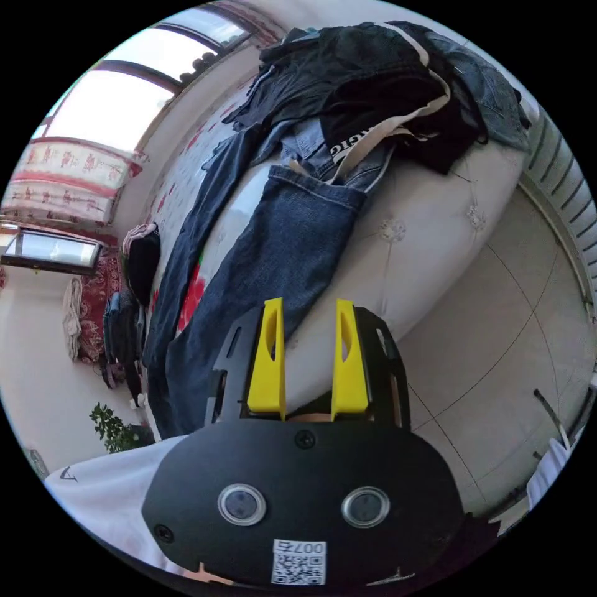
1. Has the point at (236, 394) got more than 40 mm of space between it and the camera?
yes
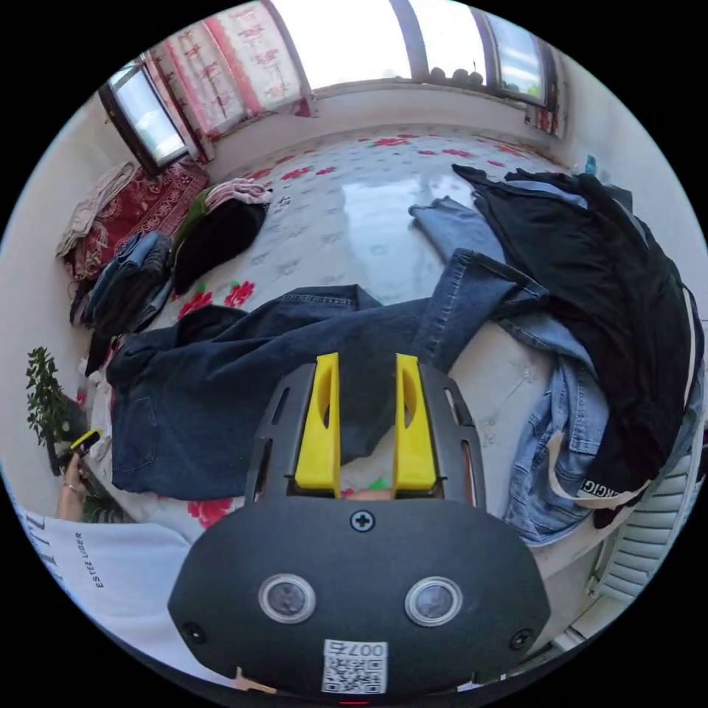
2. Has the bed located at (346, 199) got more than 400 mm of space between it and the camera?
yes
